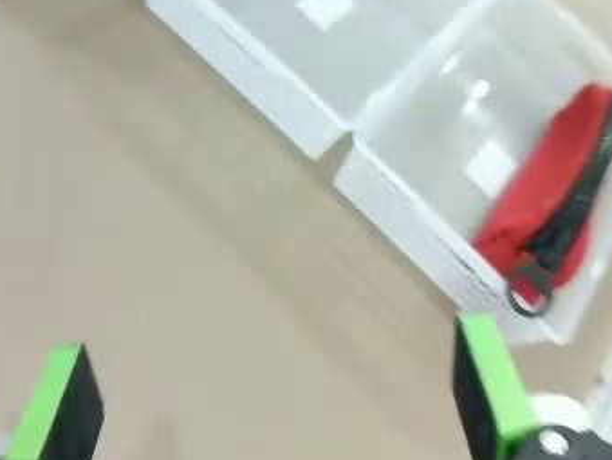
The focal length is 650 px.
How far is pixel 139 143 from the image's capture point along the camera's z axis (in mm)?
469

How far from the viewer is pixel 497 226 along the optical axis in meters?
0.50

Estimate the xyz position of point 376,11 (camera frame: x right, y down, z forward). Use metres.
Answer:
(0.070, -0.203, 0.591)

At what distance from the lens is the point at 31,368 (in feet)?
1.28

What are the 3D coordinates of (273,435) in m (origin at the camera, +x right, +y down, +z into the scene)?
(-0.019, 0.140, 0.430)

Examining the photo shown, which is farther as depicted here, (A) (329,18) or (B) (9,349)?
(A) (329,18)

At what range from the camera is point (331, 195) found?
0.51m

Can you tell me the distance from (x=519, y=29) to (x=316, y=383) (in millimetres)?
398

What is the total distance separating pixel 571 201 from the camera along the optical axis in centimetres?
45.8

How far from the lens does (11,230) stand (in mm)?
415

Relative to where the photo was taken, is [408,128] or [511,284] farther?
[408,128]

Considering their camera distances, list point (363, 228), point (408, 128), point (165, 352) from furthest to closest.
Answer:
point (408, 128) > point (363, 228) > point (165, 352)

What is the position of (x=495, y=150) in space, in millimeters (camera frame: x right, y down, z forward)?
(174, -69, 580)

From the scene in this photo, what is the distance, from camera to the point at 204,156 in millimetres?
483

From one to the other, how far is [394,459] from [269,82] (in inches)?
11.32

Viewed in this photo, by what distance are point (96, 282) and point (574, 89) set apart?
48.7 cm

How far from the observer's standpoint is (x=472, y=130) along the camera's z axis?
579 mm

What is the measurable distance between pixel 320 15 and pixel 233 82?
4.80 inches

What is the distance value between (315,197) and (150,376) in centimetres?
18.4

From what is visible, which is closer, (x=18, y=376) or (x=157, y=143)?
(x=18, y=376)

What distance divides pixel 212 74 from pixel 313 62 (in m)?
0.09

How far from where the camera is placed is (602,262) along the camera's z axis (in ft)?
1.56

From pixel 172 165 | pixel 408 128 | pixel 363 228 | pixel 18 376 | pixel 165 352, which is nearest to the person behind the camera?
pixel 18 376
